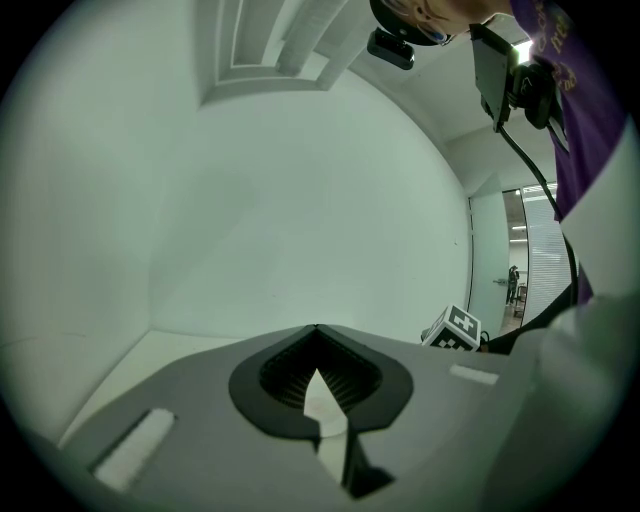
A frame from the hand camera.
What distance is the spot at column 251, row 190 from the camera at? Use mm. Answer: 447 mm
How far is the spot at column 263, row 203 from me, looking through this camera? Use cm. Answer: 46.7 cm
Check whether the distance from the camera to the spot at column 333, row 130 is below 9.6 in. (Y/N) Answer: N
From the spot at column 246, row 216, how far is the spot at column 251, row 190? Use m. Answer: 0.090 m
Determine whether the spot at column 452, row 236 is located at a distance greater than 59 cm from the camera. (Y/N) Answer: Y
